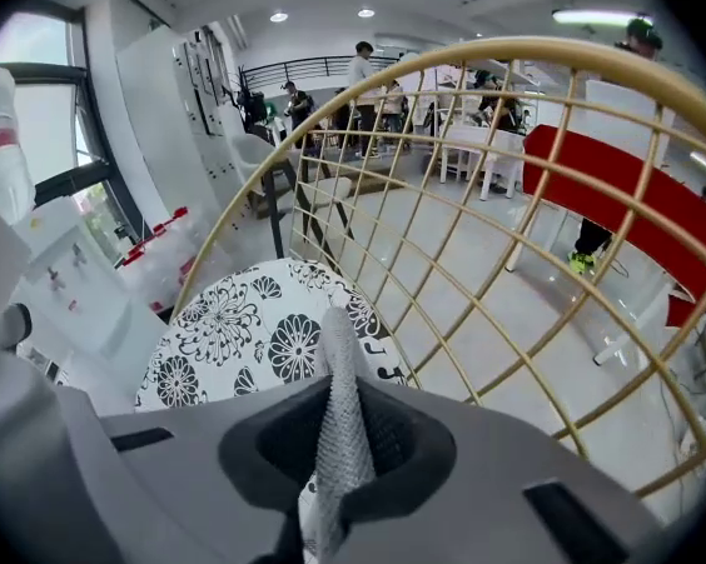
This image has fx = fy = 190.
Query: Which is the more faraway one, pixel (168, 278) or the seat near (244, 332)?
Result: pixel (168, 278)
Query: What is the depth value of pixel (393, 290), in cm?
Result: 94.1 centimetres
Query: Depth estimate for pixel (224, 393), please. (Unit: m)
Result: 0.199 metres
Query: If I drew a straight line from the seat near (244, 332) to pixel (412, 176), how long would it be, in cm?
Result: 298.0 centimetres
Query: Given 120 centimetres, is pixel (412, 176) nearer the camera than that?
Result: no
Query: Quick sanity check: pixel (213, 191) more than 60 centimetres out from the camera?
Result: yes
